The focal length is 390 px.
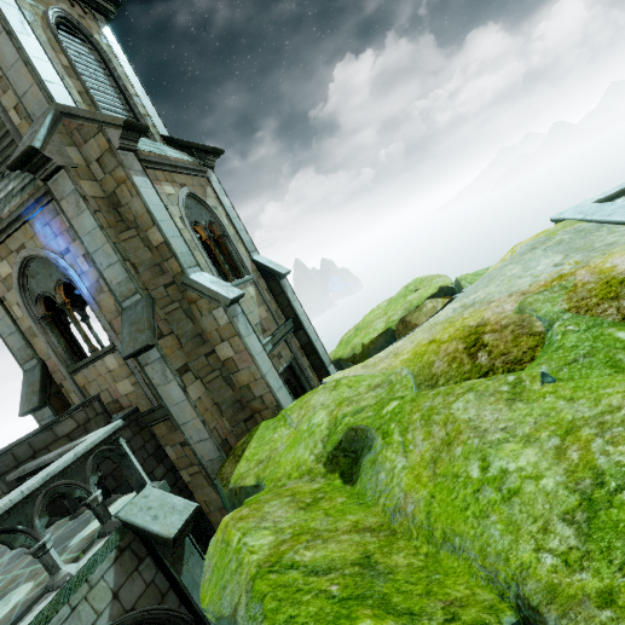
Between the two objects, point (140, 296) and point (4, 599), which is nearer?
point (4, 599)

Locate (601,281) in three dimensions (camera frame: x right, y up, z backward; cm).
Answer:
(378, 40, -510)

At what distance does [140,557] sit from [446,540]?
15.9ft

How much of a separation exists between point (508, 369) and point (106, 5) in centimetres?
1695

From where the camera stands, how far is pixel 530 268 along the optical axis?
6764 millimetres

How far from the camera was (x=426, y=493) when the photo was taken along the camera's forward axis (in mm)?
3724

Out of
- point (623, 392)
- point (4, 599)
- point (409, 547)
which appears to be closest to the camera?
point (623, 392)

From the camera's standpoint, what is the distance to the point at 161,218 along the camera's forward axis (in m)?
9.85

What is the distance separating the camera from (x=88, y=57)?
39.2ft

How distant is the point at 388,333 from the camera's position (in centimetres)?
1383

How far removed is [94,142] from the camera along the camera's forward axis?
31.2ft

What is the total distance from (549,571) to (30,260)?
12068mm

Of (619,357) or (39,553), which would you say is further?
(39,553)

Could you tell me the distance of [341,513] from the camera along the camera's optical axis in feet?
14.7

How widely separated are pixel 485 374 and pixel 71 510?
7537 mm

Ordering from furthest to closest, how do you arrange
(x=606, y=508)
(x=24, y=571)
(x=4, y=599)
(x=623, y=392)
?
(x=24, y=571)
(x=4, y=599)
(x=623, y=392)
(x=606, y=508)

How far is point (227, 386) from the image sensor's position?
10146 millimetres

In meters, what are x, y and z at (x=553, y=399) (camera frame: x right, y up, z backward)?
(2.26, -0.83, -3.61)

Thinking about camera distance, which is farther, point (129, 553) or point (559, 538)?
point (129, 553)

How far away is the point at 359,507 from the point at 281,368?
301 inches

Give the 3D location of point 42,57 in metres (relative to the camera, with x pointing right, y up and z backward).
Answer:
(-6.76, 6.37, -9.93)

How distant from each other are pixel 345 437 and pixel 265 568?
248cm

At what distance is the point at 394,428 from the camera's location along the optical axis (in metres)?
4.77
